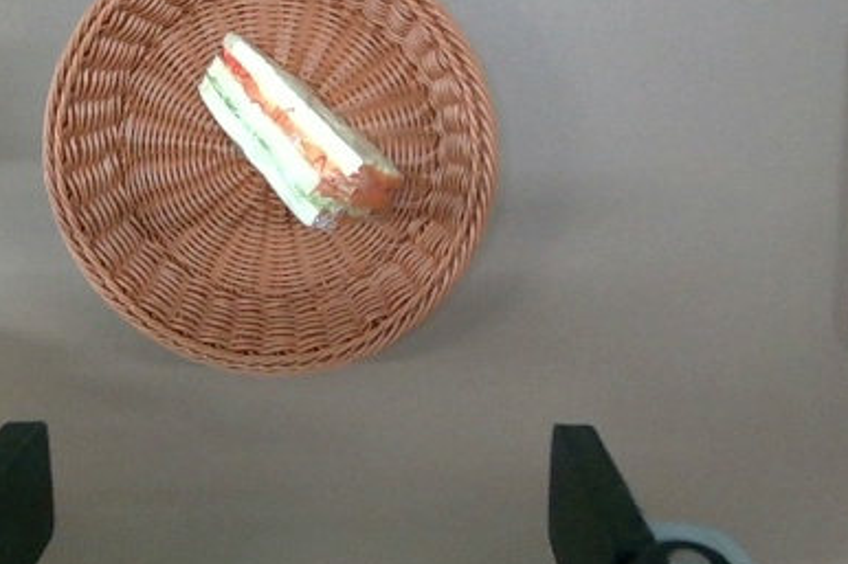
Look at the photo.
Question: Give a pixel on a sandwich, and its distance along the optical axis in centimeters. Format: JSON
Answer: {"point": [295, 132], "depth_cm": 49.6}

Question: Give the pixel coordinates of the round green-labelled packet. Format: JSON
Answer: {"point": null}

